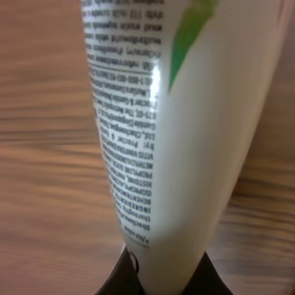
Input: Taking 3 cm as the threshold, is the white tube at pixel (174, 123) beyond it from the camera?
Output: yes
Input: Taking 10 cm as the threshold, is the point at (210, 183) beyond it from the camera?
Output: no
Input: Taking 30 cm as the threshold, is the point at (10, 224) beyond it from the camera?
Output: no
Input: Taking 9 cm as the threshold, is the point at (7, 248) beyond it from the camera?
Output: yes
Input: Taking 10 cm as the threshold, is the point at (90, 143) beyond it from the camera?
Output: yes
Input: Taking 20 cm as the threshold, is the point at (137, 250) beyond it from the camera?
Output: no
